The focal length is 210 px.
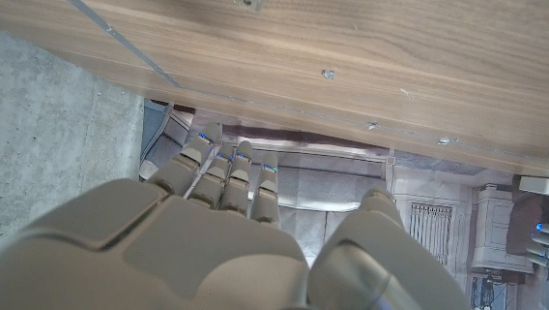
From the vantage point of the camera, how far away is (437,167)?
2.490 feet

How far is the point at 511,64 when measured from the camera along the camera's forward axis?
178 mm

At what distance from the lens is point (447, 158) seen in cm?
70.7

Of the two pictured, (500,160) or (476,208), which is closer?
(500,160)

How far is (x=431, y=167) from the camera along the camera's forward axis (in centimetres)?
75.9

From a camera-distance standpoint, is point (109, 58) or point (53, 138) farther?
point (53, 138)

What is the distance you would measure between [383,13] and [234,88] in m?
0.289

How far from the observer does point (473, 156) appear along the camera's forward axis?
0.588m

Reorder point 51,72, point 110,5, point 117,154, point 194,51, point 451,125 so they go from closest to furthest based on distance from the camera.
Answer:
1. point 110,5
2. point 194,51
3. point 451,125
4. point 51,72
5. point 117,154

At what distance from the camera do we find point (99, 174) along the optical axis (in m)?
0.595

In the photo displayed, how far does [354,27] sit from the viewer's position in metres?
0.170

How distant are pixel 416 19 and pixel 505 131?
32.4 centimetres

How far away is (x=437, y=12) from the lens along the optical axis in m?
0.141

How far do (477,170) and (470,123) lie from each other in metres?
0.596

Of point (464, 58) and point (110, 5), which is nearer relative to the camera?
point (464, 58)

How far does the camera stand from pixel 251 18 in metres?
0.186

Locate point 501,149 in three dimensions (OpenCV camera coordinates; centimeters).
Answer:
(47.9, -1.0, 46.3)

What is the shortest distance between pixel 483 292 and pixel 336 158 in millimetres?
654

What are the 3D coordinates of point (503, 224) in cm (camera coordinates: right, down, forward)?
(77.6, 21.8, 73.6)

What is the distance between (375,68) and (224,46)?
6.43 inches

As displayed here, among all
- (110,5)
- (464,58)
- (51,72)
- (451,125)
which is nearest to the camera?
(464,58)

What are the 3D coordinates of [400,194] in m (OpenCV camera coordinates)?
(0.437, 0.127, 0.749)

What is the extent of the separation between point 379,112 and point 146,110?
704 millimetres
